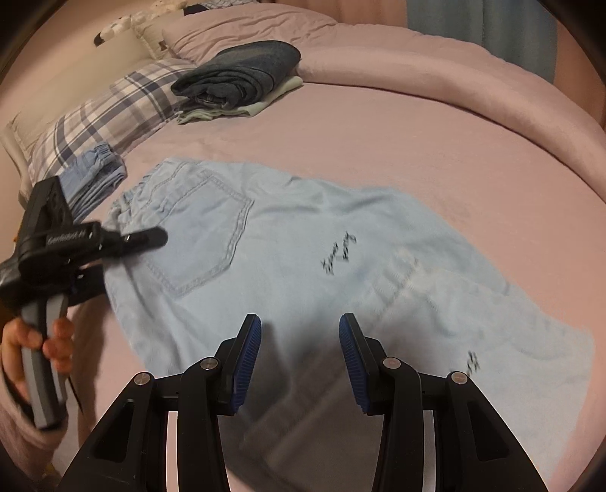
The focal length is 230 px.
point (182,346) camera distance - 12 centimetres
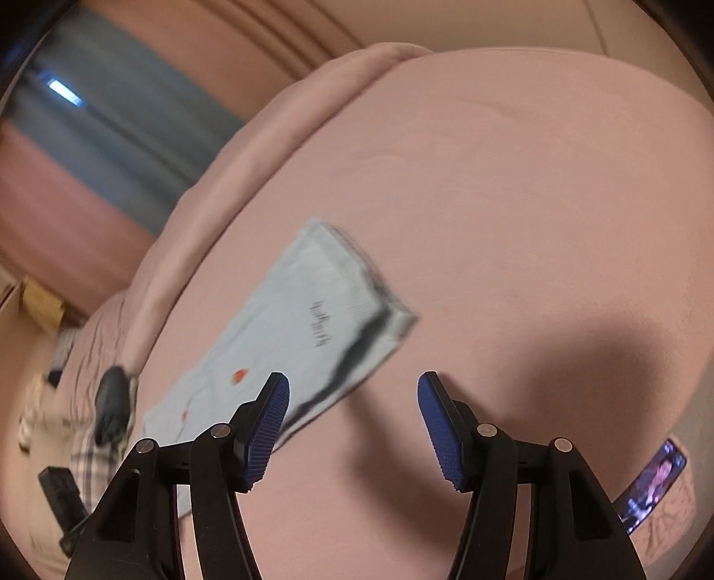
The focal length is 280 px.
point (408,449) camera distance - 14 centimetres
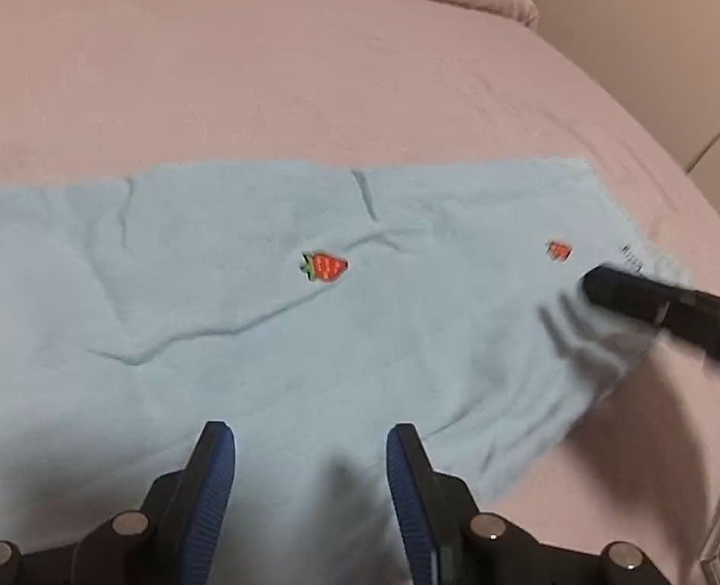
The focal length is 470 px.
point (76,529) camera distance - 10 centimetres
